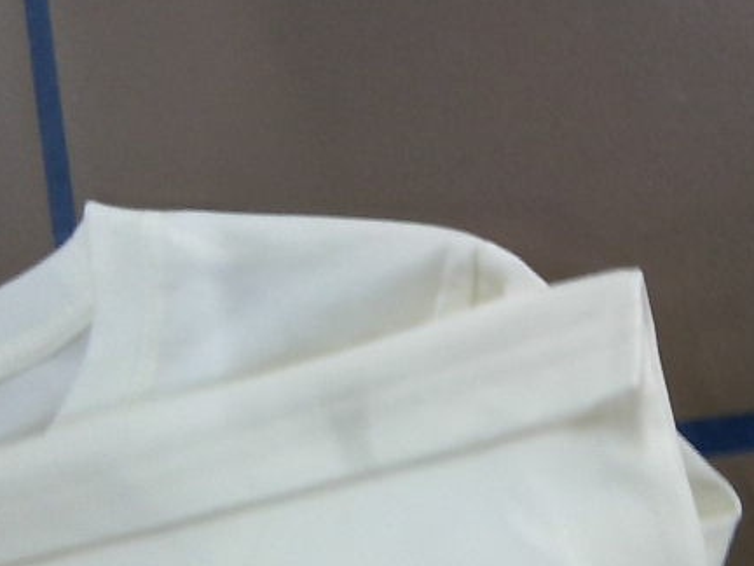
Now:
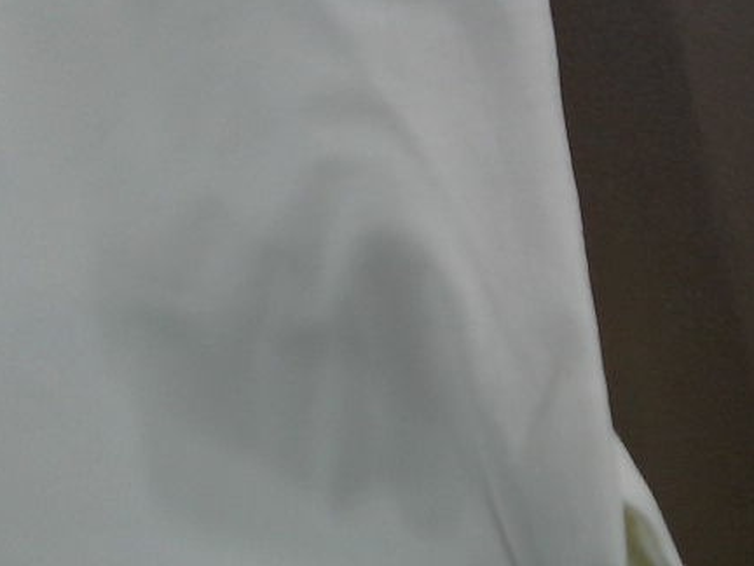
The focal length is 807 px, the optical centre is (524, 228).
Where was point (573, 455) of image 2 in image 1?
out of view
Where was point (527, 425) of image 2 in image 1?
out of view
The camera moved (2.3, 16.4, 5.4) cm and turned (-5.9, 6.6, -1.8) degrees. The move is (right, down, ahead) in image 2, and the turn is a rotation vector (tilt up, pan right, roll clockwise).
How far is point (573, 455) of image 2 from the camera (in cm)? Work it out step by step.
Match in image 1: out of view, so can't triangulate
Estimated depth ≈ 15.5 cm
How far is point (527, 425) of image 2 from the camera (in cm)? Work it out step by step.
Match in image 1: out of view, so can't triangulate
Estimated depth ≈ 15.7 cm
